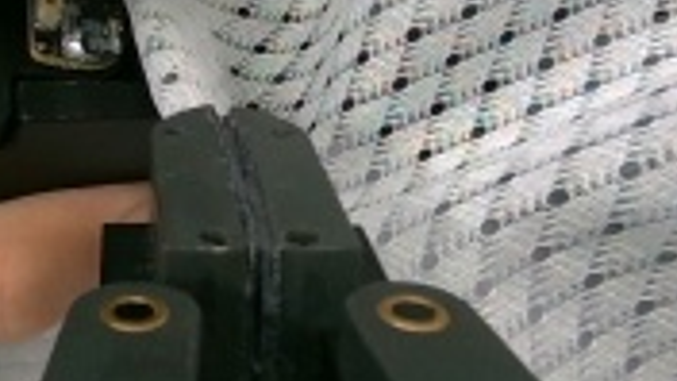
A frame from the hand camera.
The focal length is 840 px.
In terms of depth, which comes first from the camera: point <5, 113> or point <275, 248>?
Answer:
Point <275, 248>
I'm checking: point <428, 371> further than 4 cm from the camera? Return a boolean.
Answer:
True
Point <1, 67> closer than point <486, 344>? Return a boolean.
Answer:
False
So how far away from us is point <267, 302> in this picture? Roughly is fine.
Answer:
Approx. 8 cm
